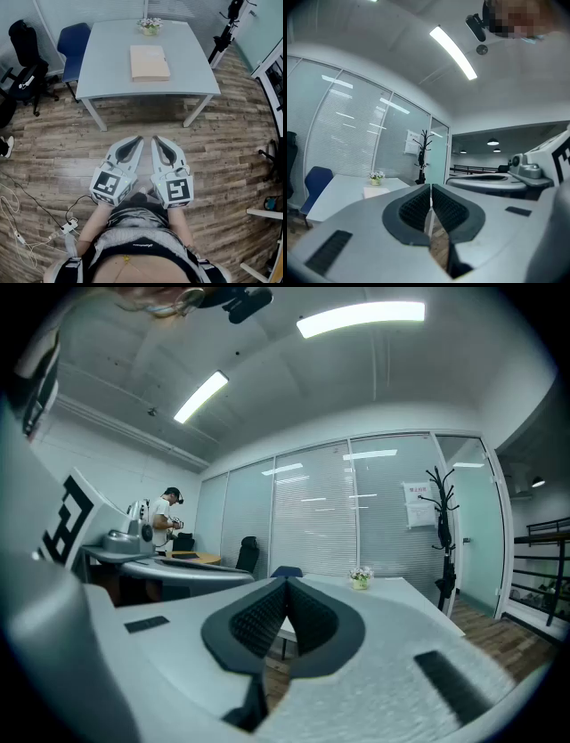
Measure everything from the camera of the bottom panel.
dist the surface at 162,480 to the surface at 369,398 (m): 4.15
dist the table at pixel 392,594 to the surface at 330,475 (m): 1.32
dist the surface at 303,487 to the surface at 320,494 (m): 0.25
dist the surface at 232,450 to the surface at 327,498 (m): 2.31
sensor-to-table at pixel 392,594 distance (m): 0.68
estimated depth of the surface at 320,494 (m): 1.54
